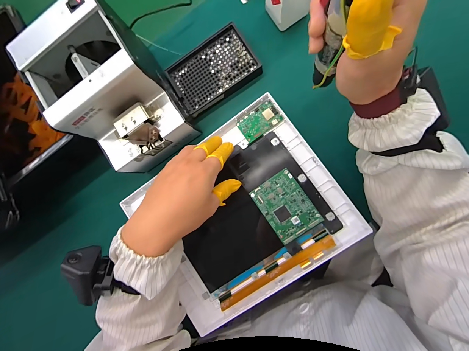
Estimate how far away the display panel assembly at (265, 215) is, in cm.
34.3
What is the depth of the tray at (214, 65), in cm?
35.7
